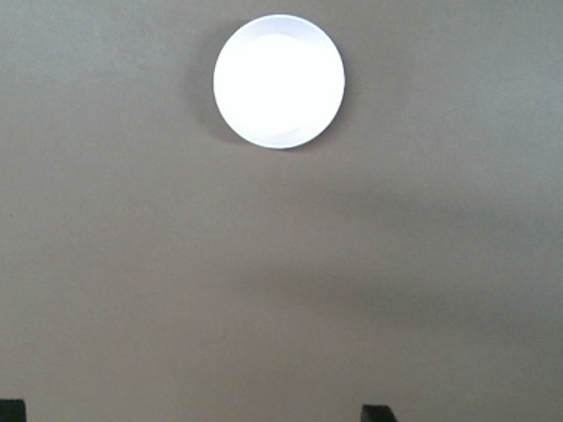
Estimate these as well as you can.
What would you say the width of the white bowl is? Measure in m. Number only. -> 0.12
